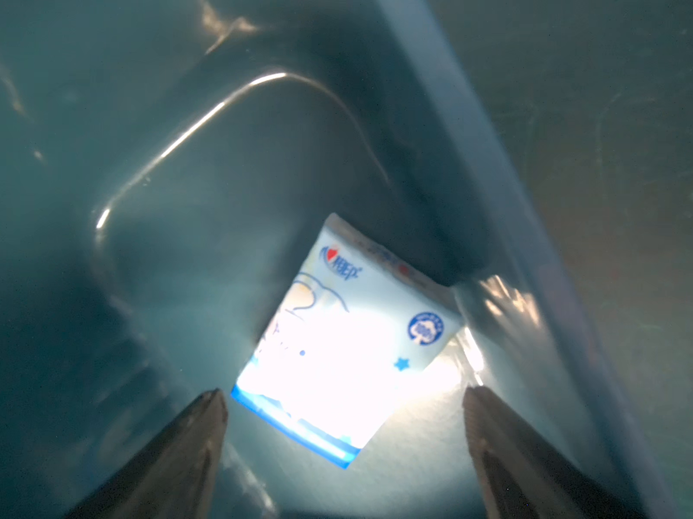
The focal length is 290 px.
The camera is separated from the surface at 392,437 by 13 cm.
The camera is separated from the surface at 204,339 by 13 cm.
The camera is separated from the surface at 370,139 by 11 cm.
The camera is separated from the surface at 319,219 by 11 cm.
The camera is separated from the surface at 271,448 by 14 cm.
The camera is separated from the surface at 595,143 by 10 cm.
